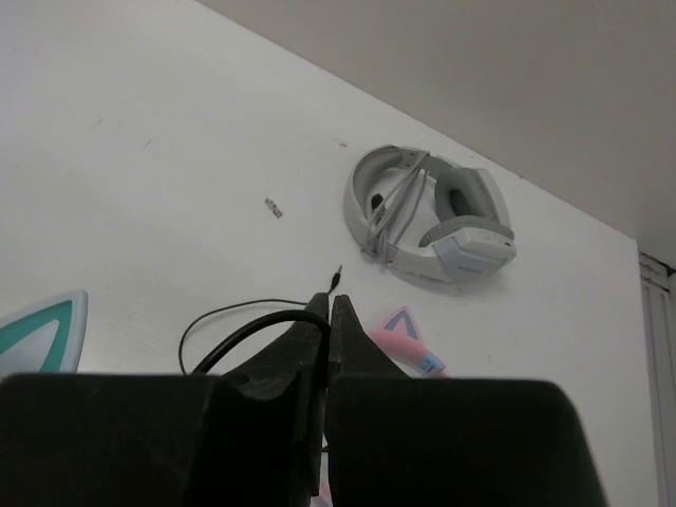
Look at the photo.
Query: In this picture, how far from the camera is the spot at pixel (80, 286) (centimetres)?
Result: 39.6 centimetres.
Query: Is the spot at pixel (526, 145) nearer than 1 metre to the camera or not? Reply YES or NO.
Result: YES.
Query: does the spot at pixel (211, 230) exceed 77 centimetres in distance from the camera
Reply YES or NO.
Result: NO.
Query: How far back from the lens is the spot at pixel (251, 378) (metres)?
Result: 0.074 metres.
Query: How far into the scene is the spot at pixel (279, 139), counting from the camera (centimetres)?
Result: 57.7 centimetres.
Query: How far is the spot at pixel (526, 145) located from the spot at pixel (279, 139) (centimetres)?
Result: 38.9 centimetres.
